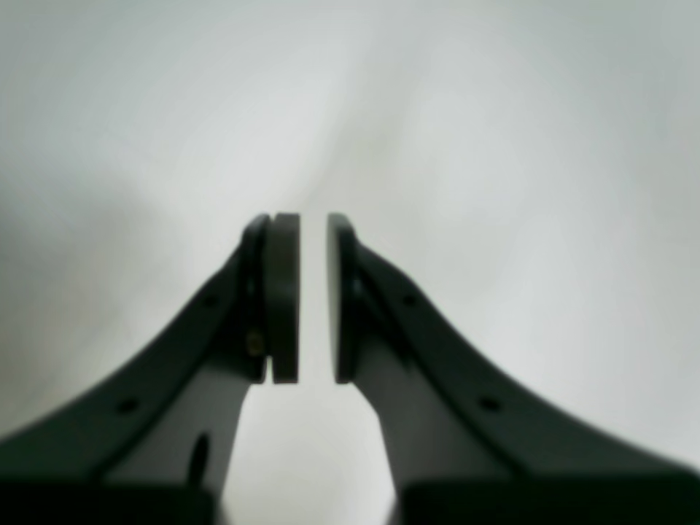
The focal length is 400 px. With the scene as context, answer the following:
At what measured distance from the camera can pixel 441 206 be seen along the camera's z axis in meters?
0.273

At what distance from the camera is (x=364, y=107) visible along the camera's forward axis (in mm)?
269

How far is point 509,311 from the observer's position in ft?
0.901

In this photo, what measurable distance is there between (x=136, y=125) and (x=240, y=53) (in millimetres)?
81

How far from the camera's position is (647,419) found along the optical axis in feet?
0.950

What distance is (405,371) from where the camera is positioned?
0.073m

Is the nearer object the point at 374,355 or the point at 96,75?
the point at 374,355

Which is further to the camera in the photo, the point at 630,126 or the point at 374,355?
the point at 630,126

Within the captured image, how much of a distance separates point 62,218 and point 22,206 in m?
0.022

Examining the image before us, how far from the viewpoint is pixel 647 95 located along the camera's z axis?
1.085 feet

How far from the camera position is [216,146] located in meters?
0.240

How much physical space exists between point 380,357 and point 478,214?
216 millimetres

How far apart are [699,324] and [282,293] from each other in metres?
0.349

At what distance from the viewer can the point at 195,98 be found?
241 millimetres

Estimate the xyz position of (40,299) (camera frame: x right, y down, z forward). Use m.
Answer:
(-0.171, 0.020, 0.204)

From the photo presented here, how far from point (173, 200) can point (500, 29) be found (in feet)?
0.867

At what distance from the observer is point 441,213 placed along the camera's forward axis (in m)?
0.272

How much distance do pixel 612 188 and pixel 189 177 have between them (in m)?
0.296

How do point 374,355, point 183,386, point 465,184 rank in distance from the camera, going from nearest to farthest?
point 183,386 < point 374,355 < point 465,184

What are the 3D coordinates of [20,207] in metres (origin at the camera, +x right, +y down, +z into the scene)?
(-0.186, -0.031, 0.207)

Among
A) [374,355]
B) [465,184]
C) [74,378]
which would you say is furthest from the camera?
[465,184]

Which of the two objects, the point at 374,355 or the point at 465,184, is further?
the point at 465,184

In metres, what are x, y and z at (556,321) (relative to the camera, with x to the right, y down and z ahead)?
(0.137, 0.039, 0.282)
